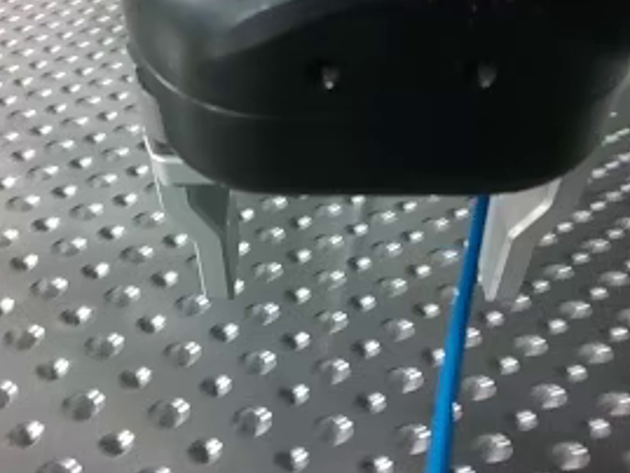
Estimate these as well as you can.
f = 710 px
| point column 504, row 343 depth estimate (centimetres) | 21.1 |
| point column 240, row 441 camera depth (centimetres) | 16.6 |
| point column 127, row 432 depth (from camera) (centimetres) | 16.3 |
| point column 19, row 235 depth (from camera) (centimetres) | 21.6 |
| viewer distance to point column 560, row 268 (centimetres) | 25.0 |
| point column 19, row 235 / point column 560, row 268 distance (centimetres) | 17.9 |
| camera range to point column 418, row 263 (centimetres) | 23.7 |
